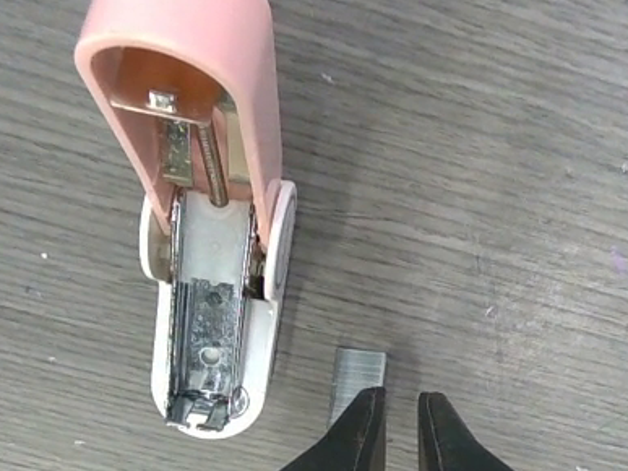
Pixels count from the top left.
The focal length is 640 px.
The stapler at (176, 49) closer than 16 cm to the fingertips?
(A) No
(B) Yes
(B)
